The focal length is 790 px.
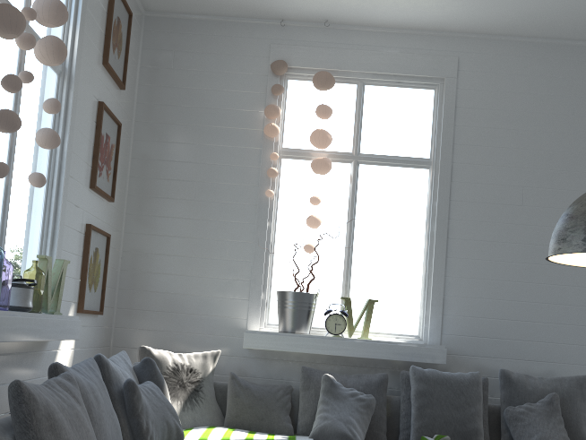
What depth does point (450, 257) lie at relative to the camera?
6.14 meters

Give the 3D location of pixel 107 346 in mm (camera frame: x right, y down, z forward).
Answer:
(-1403, 952, 5922)

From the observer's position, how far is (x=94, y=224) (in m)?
5.35

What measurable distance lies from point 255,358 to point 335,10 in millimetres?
2714

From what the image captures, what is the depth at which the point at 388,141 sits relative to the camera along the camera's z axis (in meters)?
6.34

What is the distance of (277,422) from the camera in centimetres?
543

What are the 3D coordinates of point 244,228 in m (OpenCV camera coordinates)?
(-0.38, 0.07, 6.18)

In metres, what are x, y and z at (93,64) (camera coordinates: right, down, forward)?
(-1.26, -0.99, 5.07)

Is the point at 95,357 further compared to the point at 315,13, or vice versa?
the point at 315,13

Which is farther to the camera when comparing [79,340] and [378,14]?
[378,14]

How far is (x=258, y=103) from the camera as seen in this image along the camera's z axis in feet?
20.7

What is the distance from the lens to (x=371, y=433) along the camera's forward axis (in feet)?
17.7

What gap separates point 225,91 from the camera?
6.33m

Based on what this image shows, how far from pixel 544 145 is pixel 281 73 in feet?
6.96

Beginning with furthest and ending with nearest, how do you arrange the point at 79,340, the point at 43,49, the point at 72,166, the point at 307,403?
the point at 307,403 > the point at 79,340 > the point at 72,166 > the point at 43,49

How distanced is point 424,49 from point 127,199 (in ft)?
8.58

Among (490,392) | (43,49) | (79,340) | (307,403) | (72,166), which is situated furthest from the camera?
(490,392)

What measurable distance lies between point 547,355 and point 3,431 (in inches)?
177

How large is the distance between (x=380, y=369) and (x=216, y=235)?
1631 millimetres

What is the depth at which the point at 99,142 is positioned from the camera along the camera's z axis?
5.21 meters

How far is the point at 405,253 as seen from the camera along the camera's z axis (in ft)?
20.4

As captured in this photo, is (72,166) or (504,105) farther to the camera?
(504,105)

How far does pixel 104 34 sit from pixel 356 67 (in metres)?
2.03
